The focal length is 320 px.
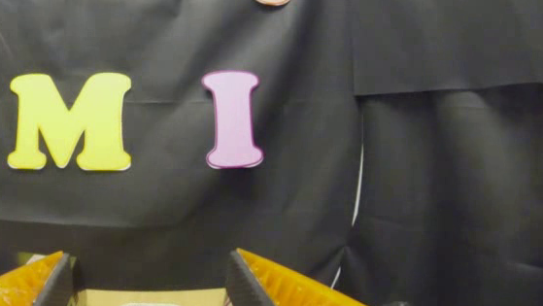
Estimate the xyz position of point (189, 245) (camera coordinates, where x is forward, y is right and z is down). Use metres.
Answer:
(0.780, -0.202, 0.282)

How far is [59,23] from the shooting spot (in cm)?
62.4

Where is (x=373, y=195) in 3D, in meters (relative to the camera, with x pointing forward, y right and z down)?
(0.925, 0.330, 0.146)

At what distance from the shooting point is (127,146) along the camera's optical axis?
0.706 m

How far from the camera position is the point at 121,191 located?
70.0cm

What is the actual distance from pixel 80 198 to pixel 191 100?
409 millimetres

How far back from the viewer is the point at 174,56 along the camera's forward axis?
751 millimetres

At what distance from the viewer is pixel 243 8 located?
827 millimetres

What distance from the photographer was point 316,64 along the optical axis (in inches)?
36.25

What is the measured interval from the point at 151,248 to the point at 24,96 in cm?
57.3

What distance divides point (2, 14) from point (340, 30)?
3.468 feet

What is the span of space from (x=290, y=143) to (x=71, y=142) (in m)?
0.595

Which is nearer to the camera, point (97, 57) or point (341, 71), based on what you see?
point (97, 57)

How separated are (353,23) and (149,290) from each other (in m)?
1.116

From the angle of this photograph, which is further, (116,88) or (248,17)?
(248,17)

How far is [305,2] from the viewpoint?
2.934ft

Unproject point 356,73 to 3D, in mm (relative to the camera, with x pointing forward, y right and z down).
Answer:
(964, 295, -276)

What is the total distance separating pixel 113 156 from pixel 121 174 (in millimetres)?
55

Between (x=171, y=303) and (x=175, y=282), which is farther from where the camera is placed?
(x=175, y=282)

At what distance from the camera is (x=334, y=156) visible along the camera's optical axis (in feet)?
3.088

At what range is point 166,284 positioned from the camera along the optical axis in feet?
2.491
